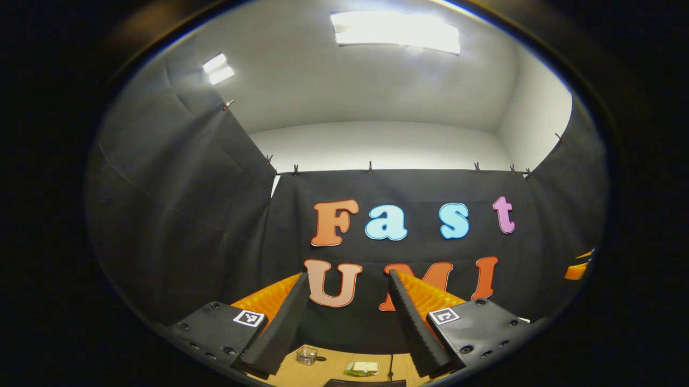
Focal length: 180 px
What distance separates the point at (465, 173) from the camera? 861mm.
What is the distance between the point at (411, 198) and the point at (367, 320), measured point to point? 744mm.
Which is further off, the point at (356, 63) or the point at (434, 309)? The point at (356, 63).
So how far away from us is the point at (330, 250) in this picture? 818mm.
How far do you reckon the point at (356, 63) is from the point at (258, 276)? 2035mm.
How far away does the point at (367, 320) sit from the point where this was shot? 591mm.
